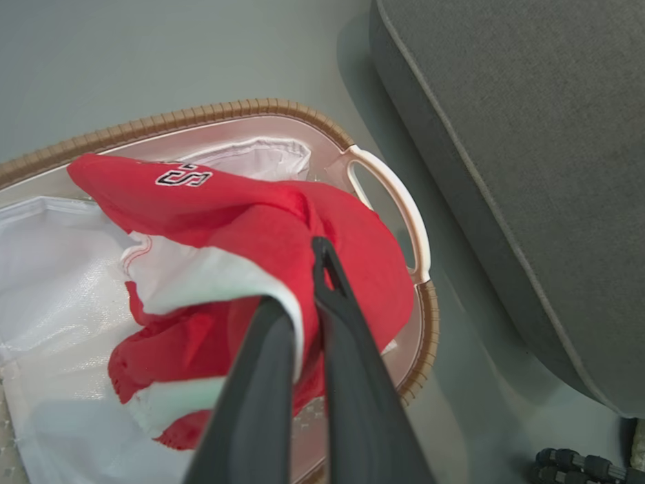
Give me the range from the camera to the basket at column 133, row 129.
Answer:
around 18.7 cm
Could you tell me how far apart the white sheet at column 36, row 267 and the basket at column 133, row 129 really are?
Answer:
around 11.0 cm
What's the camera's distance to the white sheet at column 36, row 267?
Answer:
around 20.0 cm
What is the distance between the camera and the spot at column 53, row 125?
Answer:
around 31.2 cm
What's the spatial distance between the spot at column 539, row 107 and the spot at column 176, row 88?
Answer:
around 36.8 cm
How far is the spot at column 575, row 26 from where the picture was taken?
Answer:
around 24.6 cm
